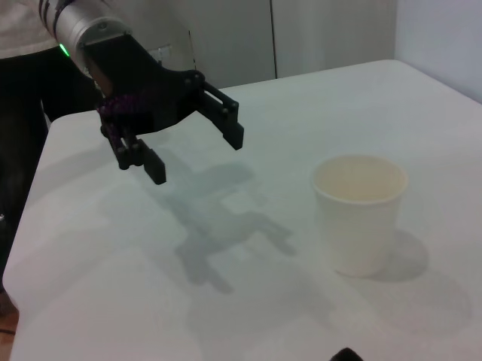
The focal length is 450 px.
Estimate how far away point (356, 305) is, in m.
0.357
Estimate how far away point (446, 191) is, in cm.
47.5
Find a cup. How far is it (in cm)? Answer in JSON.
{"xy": [361, 213], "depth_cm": 33.6}
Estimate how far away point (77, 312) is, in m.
0.372
